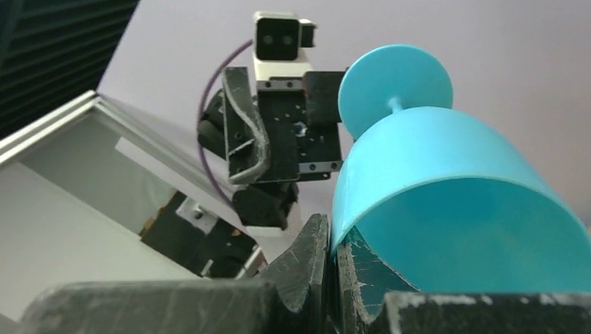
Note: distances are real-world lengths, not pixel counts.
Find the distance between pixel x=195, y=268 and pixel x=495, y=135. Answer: 1292 mm
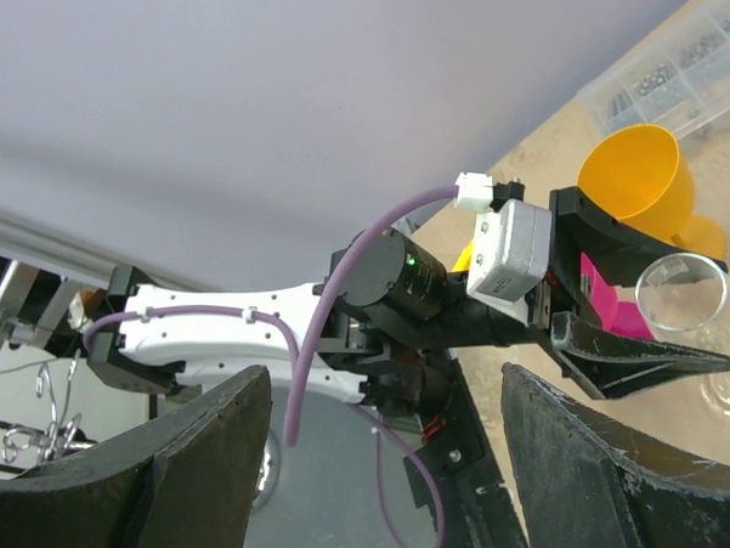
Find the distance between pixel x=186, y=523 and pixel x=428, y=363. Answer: 600 mm
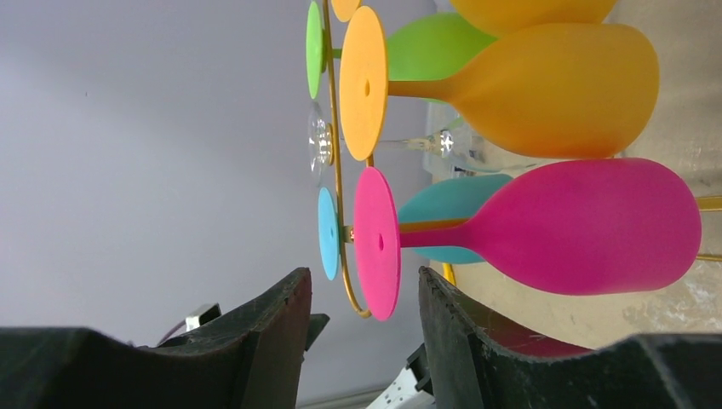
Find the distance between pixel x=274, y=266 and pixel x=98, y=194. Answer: 378 mm
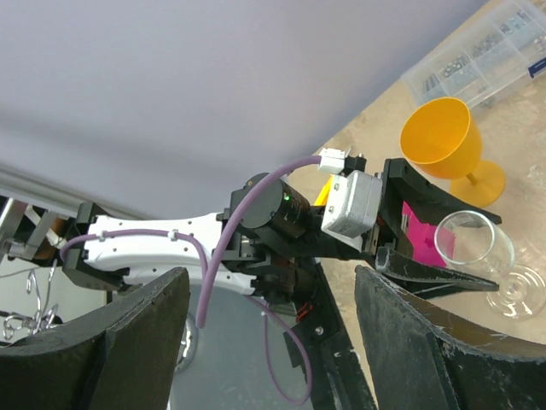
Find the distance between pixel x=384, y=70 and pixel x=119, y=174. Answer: 567 mm
